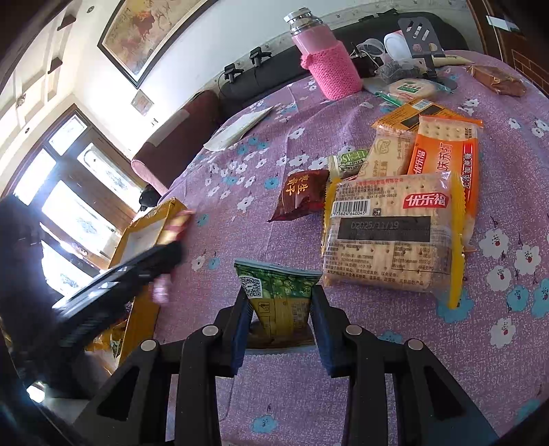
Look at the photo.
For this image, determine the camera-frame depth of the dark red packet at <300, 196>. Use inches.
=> 6.6 in
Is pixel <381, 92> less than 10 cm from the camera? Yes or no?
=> no
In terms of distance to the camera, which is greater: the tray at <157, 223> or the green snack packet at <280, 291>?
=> the tray
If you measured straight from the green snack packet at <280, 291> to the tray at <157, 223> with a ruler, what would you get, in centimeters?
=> 38.4 cm
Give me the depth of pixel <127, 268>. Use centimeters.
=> 11.2 cm
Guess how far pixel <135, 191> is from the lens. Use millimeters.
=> 2780 mm
